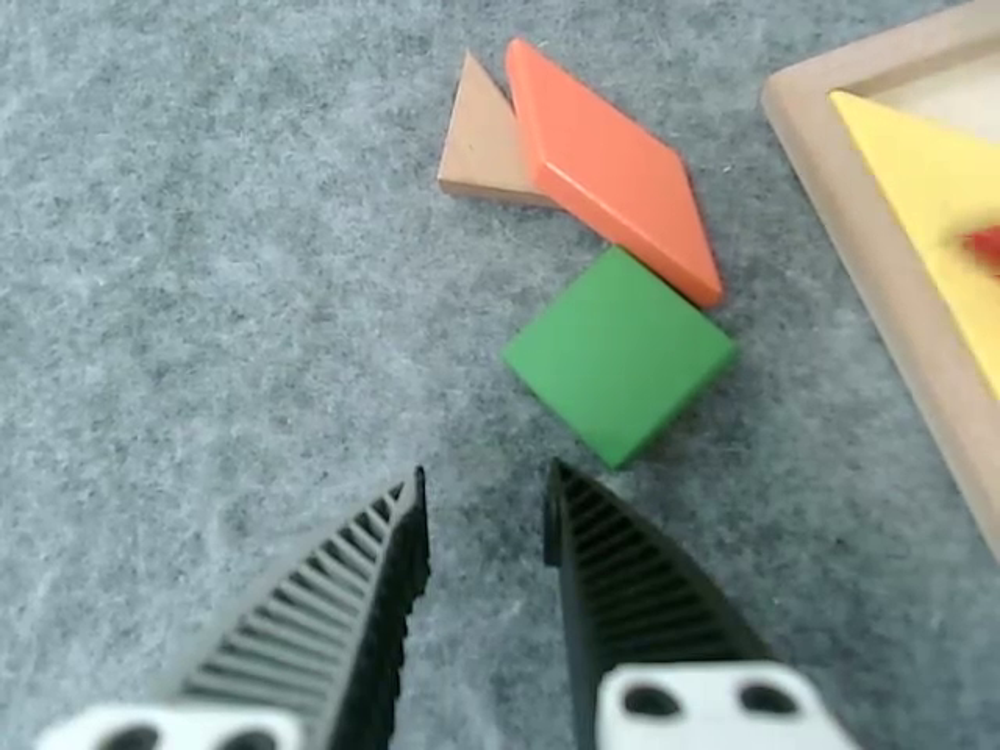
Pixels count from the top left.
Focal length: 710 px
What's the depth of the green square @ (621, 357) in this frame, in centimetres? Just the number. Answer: 13.6
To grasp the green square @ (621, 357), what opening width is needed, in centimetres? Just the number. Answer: 3.2
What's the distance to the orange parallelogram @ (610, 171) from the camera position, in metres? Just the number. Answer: 0.147
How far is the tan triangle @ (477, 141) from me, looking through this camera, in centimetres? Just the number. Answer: 15.7
